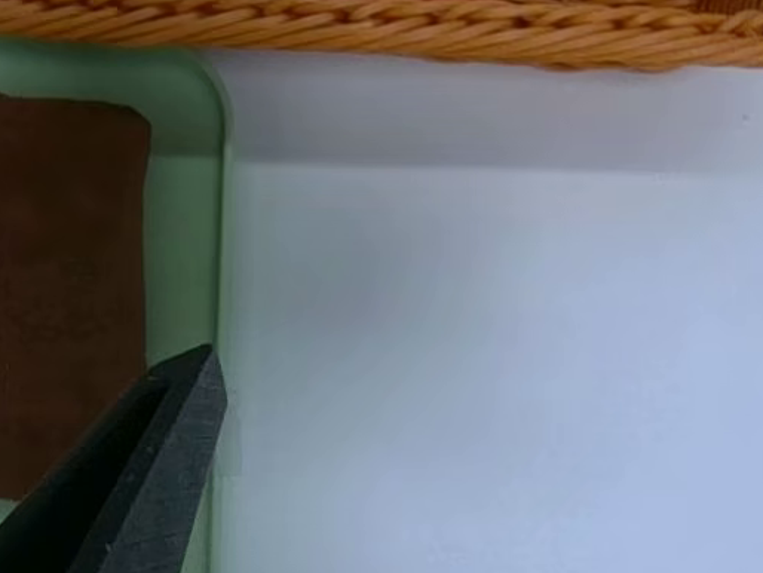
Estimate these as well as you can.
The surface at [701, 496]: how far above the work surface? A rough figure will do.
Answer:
Its height is 0 centimeters.
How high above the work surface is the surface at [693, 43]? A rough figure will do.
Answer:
Its height is 9 centimeters.
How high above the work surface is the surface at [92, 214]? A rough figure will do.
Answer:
Its height is 5 centimeters.
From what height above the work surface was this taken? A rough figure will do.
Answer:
The camera is at 36 centimeters.
